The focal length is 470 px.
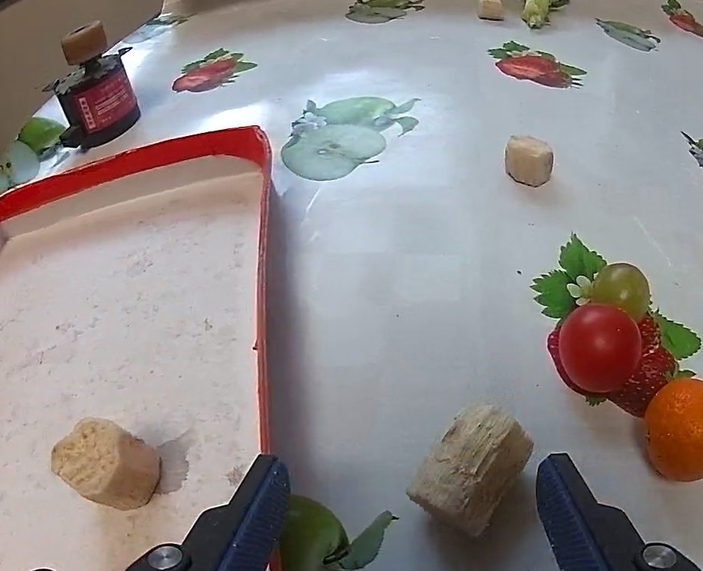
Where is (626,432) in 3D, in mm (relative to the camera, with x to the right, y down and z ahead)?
(101, 53, 148)

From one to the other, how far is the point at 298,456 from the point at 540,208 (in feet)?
0.542

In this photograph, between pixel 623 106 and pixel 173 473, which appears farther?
pixel 623 106

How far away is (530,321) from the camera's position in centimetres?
18.3

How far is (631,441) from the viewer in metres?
0.145

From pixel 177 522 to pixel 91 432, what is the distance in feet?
0.142

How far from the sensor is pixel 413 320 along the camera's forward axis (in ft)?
0.620

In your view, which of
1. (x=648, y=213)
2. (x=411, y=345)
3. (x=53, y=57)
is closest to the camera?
(x=411, y=345)

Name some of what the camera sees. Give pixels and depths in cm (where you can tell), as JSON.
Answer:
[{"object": "green grape", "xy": [622, 290], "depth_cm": 16.5}, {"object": "dark red jar", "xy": [98, 96], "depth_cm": 29.4}, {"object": "larger tan block", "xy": [471, 465], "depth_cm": 12.5}, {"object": "red-rimmed tray", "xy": [262, 265]}, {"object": "round table", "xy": [435, 204], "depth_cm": 23.1}]

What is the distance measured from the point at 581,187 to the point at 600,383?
0.428 feet

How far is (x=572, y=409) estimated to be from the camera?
157mm

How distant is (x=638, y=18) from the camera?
1.463 ft

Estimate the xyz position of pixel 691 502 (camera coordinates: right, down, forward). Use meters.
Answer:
(0.122, 0.077, 0.126)

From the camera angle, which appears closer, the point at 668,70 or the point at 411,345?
the point at 411,345

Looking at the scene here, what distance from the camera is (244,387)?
0.577 ft

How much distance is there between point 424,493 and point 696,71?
485 millimetres

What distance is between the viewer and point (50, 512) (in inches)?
5.75

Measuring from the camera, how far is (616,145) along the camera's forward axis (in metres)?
0.260
